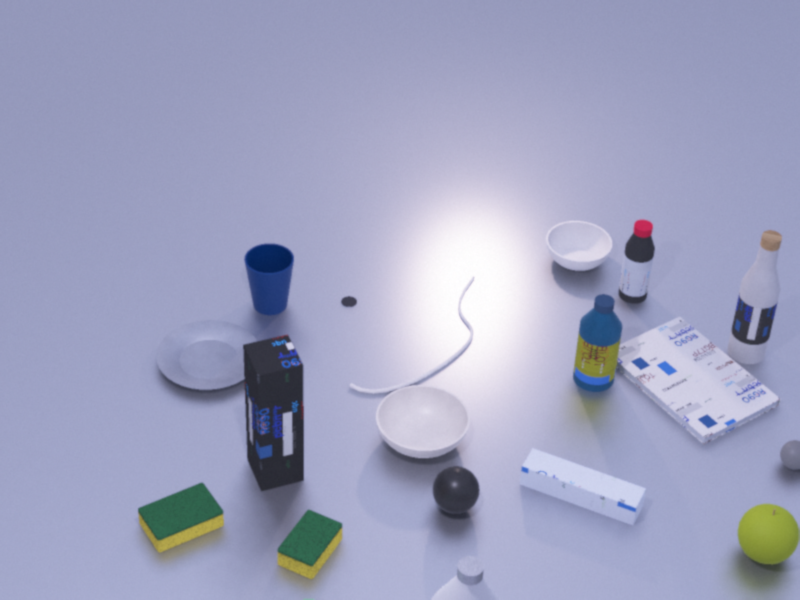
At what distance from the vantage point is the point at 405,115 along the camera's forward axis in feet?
10.269

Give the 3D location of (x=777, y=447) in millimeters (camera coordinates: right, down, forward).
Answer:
(561, 219, 2486)

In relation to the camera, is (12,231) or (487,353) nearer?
(487,353)

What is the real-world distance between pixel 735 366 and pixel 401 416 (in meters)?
0.535

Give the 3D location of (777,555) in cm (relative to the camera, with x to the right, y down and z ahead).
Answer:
(51.2, 34.6, 226.8)

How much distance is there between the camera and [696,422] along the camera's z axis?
2.501m

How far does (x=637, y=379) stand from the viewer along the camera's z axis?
257.4 centimetres

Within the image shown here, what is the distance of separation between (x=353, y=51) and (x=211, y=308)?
32.25 inches

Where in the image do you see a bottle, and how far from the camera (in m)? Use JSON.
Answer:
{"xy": [757, 303], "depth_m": 2.548}

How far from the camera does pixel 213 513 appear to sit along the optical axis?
2306 millimetres

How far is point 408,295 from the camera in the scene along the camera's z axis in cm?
272.8

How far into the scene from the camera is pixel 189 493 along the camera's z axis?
233.4cm

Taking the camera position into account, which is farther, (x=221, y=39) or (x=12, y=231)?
(x=221, y=39)

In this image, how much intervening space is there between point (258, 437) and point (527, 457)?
38.9 centimetres

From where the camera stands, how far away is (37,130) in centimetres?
305.3

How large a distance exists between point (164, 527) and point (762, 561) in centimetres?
81.8

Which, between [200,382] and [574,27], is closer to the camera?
[200,382]

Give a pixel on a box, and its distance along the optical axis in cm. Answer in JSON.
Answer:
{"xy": [274, 411], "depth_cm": 229.2}

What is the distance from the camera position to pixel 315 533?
2.282 metres
